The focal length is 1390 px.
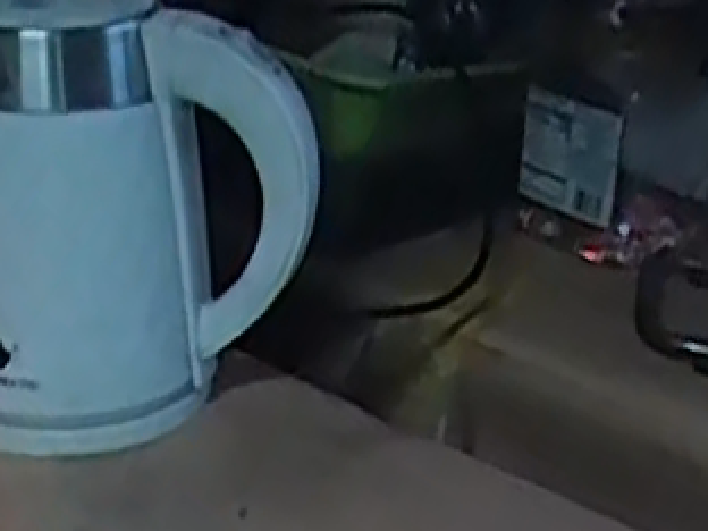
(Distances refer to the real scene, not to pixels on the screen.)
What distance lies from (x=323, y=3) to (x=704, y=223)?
0.368 meters

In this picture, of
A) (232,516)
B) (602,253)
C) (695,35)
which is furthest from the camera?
(602,253)

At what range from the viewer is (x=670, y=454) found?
2.674 ft

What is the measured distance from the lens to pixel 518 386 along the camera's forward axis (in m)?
0.870

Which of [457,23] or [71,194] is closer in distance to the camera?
[71,194]

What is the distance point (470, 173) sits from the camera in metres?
1.012

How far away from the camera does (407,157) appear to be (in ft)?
3.241

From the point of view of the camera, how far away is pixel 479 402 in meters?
0.908

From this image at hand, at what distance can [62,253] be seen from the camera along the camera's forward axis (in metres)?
0.670

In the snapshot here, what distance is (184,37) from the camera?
2.160ft

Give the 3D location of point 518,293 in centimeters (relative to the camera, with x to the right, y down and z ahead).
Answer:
(11.3, 1.9, 96.6)

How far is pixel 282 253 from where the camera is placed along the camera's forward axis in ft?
2.311

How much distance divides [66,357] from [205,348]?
7.9 centimetres

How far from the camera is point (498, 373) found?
0.883 metres

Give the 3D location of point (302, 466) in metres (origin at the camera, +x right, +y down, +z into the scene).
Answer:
(-0.025, 0.099, 0.690)

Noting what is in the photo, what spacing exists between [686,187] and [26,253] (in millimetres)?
523

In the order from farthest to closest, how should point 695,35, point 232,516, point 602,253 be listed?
1. point 602,253
2. point 695,35
3. point 232,516

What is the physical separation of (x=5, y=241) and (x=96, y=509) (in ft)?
0.445

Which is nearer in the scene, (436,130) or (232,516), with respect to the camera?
(232,516)

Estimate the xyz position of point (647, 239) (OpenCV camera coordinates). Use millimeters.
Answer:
(216, -19, 1034)

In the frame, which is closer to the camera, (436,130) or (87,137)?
(87,137)

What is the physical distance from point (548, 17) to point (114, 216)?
0.444 m

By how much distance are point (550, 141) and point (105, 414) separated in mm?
447
